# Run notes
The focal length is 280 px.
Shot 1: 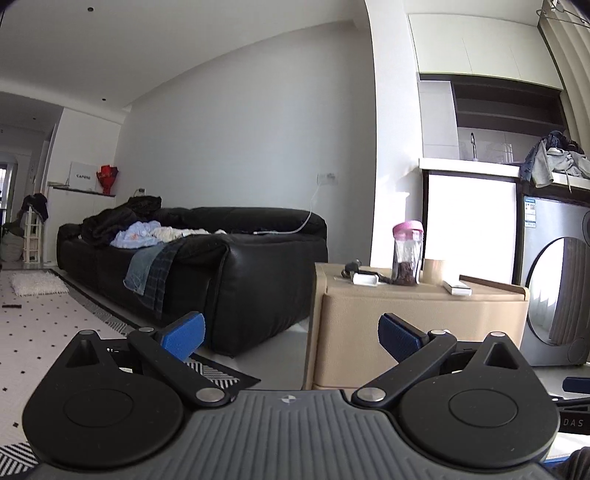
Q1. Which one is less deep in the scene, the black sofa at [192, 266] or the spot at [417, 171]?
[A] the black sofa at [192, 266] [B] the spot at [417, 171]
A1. A

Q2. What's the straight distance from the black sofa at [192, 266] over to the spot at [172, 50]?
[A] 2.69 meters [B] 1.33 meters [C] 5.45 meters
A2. A

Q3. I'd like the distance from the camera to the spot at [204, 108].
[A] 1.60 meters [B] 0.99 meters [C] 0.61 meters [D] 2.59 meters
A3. D

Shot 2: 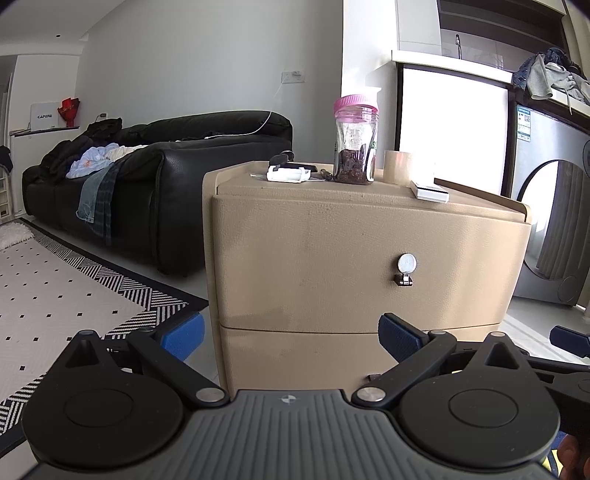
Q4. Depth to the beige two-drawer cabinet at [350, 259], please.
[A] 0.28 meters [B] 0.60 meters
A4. A

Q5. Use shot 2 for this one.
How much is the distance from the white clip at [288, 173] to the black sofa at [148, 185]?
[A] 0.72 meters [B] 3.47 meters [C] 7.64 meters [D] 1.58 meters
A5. A

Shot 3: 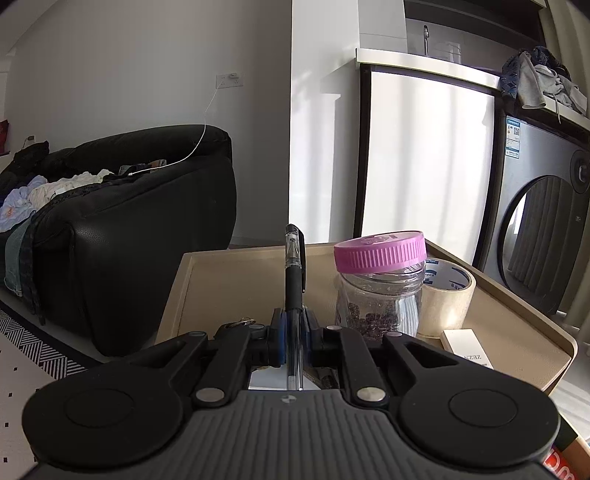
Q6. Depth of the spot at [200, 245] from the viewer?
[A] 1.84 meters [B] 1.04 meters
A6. B

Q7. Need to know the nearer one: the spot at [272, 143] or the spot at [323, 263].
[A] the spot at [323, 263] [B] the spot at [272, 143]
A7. A

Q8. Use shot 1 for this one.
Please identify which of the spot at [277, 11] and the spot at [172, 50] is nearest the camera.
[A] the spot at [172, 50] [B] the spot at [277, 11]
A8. B

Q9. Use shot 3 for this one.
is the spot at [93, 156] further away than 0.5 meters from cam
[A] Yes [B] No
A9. A

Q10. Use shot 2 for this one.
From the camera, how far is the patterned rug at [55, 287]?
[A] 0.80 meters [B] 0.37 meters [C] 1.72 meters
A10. A

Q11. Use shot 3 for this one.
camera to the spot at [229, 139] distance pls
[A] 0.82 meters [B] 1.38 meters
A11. B

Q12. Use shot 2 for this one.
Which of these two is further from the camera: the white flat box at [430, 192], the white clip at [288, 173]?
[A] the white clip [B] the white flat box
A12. A

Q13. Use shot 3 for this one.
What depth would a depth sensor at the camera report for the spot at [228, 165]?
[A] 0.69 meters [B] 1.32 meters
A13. B

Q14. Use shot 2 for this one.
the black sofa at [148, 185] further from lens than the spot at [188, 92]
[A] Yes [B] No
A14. B

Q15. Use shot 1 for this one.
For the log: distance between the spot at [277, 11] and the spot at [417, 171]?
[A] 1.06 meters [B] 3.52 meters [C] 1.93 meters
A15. C

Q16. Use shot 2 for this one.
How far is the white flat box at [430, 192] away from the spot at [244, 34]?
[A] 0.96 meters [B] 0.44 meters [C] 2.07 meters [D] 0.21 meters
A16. C

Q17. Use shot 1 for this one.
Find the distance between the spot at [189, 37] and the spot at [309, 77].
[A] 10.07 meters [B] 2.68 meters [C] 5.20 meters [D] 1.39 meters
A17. D

